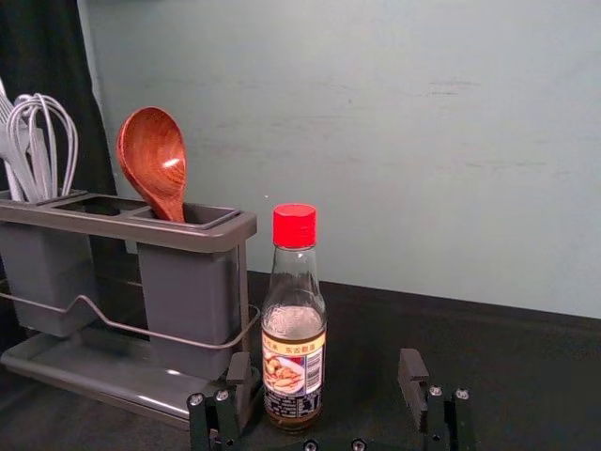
The distance between the lens and point (135, 235) is 237 mm.
The nearer to the camera, of point (465, 354) and the slick soy sauce bottle at (295, 343), is the slick soy sauce bottle at (295, 343).
The direct distance between the slick soy sauce bottle at (295, 343) and point (543, 28) works out to 683 mm.
Point (52, 190) is at a depth of 301 mm.
Looking at point (543, 28) and point (71, 209), the one further back is point (543, 28).
Going straight from point (515, 33) to point (71, 209) covers 713 mm.
The distance from the camera to point (515, 33) is 623 mm.
